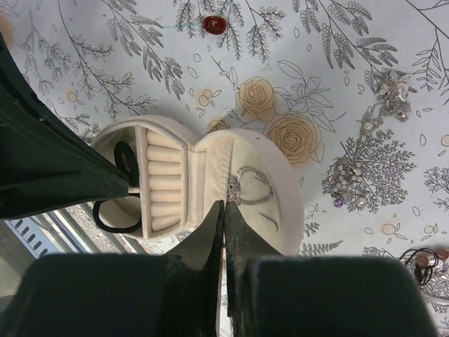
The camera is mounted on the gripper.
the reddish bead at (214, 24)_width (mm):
12
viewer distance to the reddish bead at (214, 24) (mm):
194
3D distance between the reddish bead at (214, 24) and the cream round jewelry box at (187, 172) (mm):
108
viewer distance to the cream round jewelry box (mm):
210
